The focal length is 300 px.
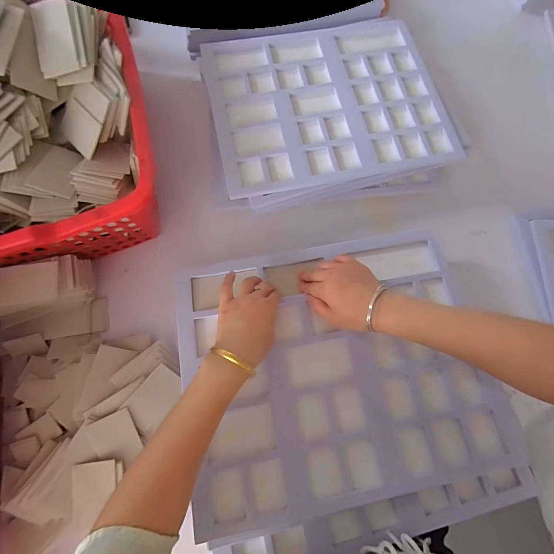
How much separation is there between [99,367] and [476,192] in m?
0.798

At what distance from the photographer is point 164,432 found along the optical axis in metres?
0.299

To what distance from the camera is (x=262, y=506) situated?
36.7cm

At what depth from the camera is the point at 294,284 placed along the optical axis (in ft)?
1.562

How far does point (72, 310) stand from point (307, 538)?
18.47 inches

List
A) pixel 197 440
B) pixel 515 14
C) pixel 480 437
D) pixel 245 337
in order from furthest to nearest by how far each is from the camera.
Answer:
pixel 515 14, pixel 480 437, pixel 245 337, pixel 197 440

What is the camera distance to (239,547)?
377 millimetres

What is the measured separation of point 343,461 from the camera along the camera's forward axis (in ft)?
1.275

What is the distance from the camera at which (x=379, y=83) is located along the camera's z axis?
22.96 inches

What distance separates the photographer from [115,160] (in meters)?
0.452

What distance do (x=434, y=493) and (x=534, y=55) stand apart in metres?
0.995

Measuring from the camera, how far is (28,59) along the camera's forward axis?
410mm

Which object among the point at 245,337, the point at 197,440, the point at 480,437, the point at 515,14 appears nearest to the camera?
the point at 197,440

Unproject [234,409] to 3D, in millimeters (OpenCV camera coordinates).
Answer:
(-56, 176, 403)

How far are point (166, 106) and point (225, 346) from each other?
1.689ft

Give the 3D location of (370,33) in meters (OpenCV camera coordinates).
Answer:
(0.190, -0.494, 0.614)

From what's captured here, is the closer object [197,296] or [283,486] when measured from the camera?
[283,486]

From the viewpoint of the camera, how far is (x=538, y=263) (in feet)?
1.740

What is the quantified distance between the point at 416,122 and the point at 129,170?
0.503m

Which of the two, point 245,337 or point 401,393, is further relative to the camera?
point 401,393

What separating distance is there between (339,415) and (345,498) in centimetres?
9.4

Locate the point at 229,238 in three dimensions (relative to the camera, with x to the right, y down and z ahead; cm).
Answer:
(-8.7, -7.1, 55.7)
